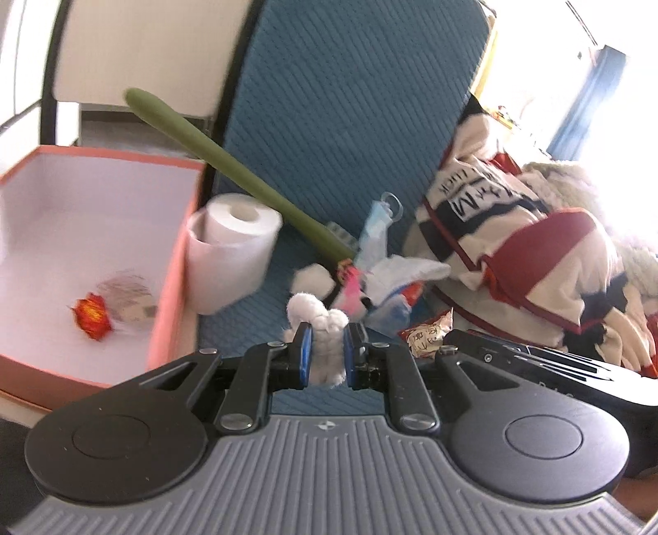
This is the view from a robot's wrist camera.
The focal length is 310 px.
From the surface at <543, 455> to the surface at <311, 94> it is 17.8 inches.
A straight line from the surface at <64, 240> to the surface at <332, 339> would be 17.9 inches long.
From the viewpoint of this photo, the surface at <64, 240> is 13.3 inches away.
